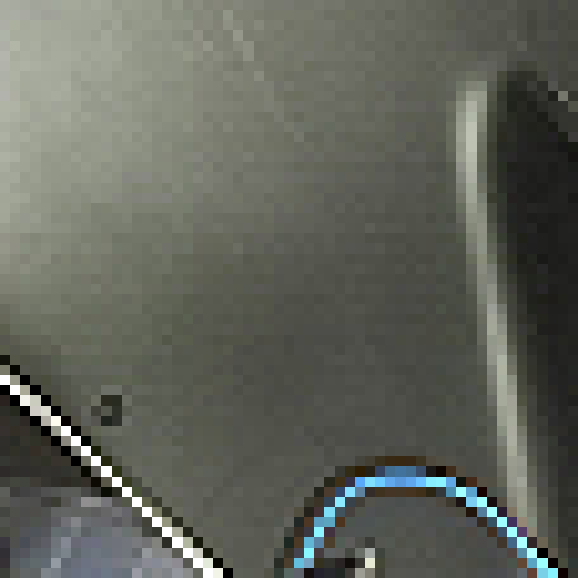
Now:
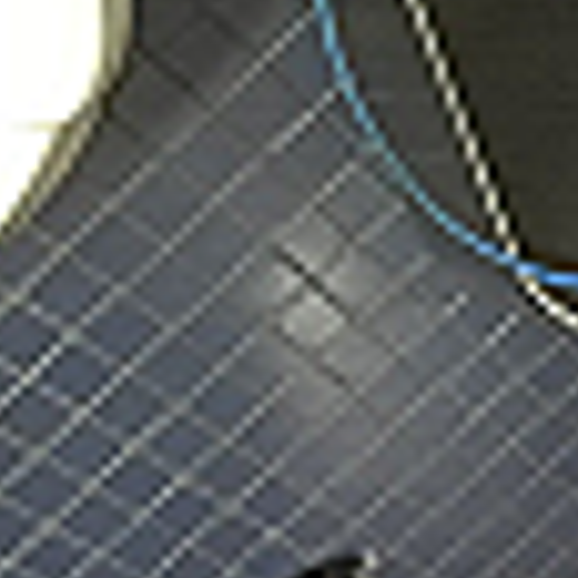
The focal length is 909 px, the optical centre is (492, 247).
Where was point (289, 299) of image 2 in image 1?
out of view
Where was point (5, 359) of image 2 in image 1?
out of view
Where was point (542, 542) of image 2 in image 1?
out of view
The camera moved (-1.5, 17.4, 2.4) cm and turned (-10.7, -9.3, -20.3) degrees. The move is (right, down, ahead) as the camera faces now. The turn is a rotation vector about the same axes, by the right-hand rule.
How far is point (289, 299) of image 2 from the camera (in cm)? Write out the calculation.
Same point in image 1: out of view, so can't triangulate
Depth by eye ~ 74.6 cm
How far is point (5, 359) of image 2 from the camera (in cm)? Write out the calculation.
Same point in image 1: out of view, so can't triangulate
Depth by eye ~ 70.7 cm
